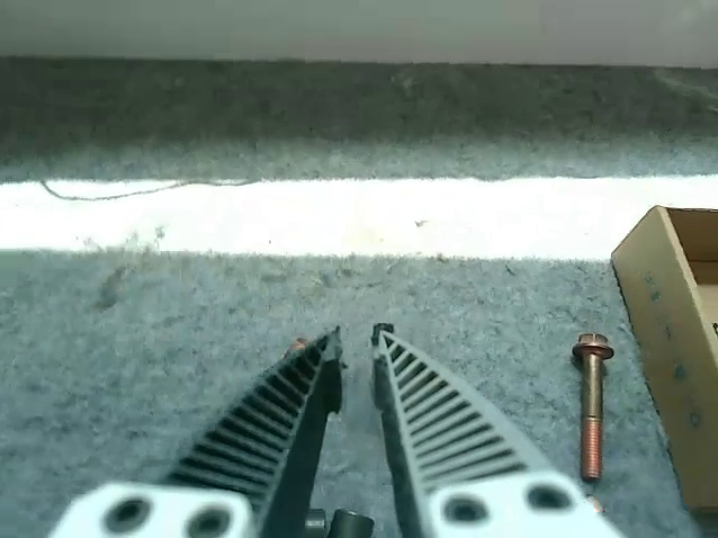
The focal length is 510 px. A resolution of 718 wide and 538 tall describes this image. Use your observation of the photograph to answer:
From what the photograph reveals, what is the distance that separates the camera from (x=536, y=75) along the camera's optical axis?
17.88 inches

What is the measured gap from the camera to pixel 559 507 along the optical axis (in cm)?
7.5

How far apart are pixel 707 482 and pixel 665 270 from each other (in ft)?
0.334

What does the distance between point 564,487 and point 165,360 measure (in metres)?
0.225

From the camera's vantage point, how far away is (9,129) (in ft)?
1.135

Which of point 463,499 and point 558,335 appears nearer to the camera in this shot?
point 463,499

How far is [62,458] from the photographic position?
0.227 metres

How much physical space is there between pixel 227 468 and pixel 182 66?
0.395 metres

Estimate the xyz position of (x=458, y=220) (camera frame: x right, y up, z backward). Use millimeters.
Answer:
(67, 33, -343)

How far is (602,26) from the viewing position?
420 millimetres

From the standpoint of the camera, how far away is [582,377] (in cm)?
27.8

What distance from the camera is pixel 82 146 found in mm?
344

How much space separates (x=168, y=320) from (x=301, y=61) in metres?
0.251

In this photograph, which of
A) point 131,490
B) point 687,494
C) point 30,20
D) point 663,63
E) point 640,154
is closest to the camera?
point 131,490

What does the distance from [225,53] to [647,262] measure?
336 millimetres

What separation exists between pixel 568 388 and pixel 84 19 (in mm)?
410

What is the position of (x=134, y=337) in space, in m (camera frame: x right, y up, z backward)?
(-0.117, -0.036, -0.266)

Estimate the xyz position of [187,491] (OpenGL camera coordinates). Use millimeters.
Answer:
(-25, -33, -75)

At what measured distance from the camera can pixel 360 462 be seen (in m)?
0.243

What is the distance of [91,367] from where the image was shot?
0.254 metres

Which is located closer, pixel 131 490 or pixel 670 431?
pixel 131 490

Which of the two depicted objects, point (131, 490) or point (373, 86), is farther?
point (373, 86)

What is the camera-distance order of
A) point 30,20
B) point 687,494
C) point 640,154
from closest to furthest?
point 687,494 < point 30,20 < point 640,154
